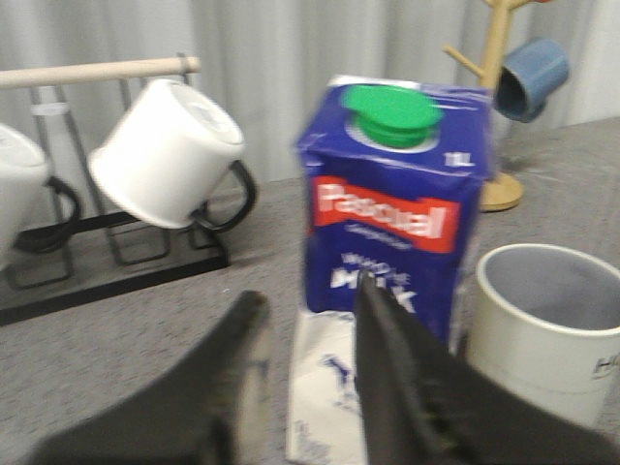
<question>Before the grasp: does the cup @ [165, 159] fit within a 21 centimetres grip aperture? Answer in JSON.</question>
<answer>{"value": true}</answer>
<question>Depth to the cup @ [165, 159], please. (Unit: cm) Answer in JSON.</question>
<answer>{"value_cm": 36.0}</answer>
